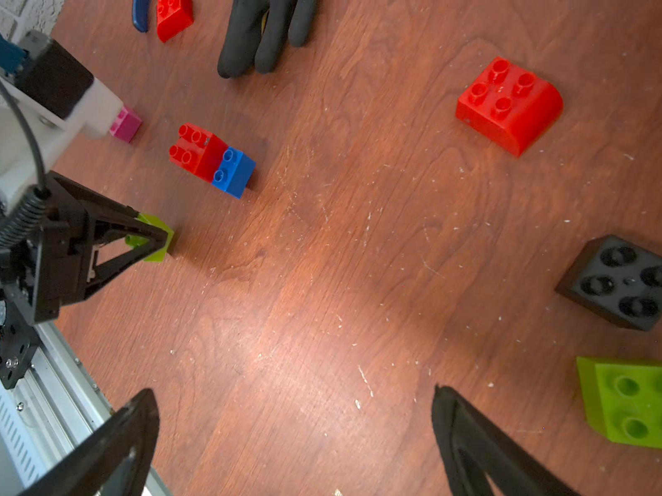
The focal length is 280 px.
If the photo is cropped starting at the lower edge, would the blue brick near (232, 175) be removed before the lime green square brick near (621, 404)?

no

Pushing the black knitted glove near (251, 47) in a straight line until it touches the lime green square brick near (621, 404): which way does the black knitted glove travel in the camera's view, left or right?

right

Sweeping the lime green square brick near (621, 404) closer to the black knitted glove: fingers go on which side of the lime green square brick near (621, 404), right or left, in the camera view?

right

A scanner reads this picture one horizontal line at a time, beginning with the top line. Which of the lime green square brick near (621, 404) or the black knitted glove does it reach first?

the black knitted glove

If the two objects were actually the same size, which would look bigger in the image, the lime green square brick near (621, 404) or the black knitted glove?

the lime green square brick

